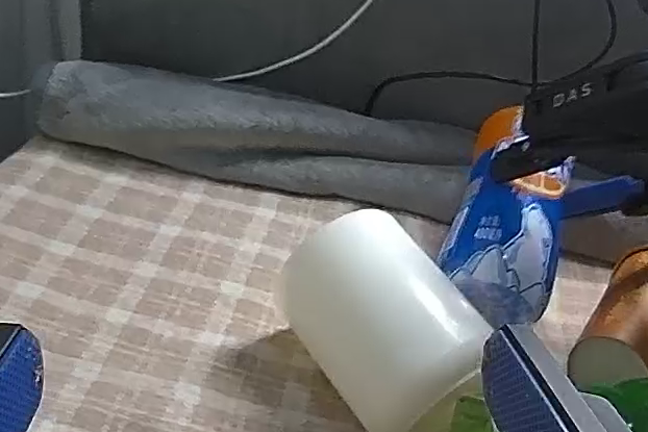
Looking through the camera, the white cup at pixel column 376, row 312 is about 261 millimeters away.
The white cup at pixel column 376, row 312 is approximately 68 millimeters in width.
